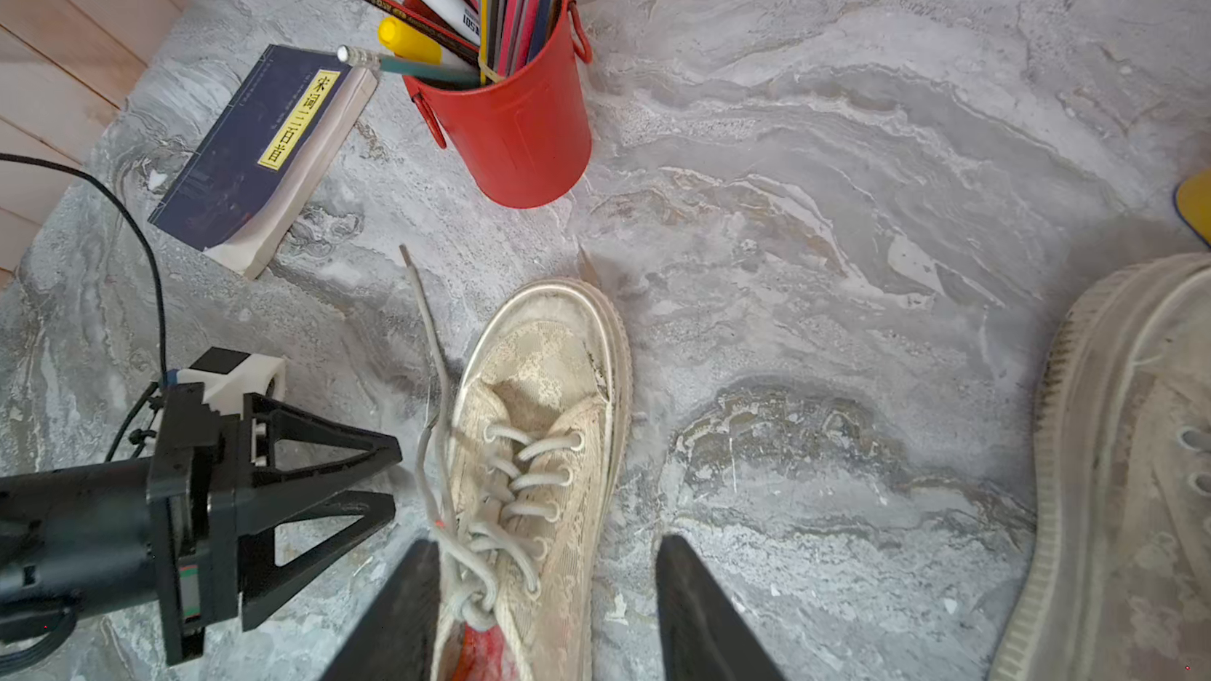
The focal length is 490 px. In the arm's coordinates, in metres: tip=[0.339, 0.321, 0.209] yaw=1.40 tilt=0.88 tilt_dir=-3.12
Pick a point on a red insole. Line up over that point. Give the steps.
Red insole: pixel (477, 674)
Going straight down, the gripper lands at: (632, 529)
Offset right in the picture ≈ -0.065 m
Offset up in the picture ≈ -0.053 m
Picture right, in the arm's axes = (cos(yaw), sin(yaw)) = (cos(1.40), sin(1.40)) = (0.170, 0.985)
Picture up, in the arm's axes = (-sin(yaw), cos(yaw)) = (-0.985, 0.170)
Move = offset right × picture right + offset up × picture up = -0.065 × (0.170, 0.985) + (-0.053) × (-0.985, 0.170) = (0.041, -0.073) m
New position = tip + move = (0.339, 0.321) + (0.041, -0.073) = (0.380, 0.248) m
Length of the move = √(0.041² + (-0.073)²) = 0.084 m
Lined up before moving (within 0.02 m)? 0.084 ≥ 0.02, so no
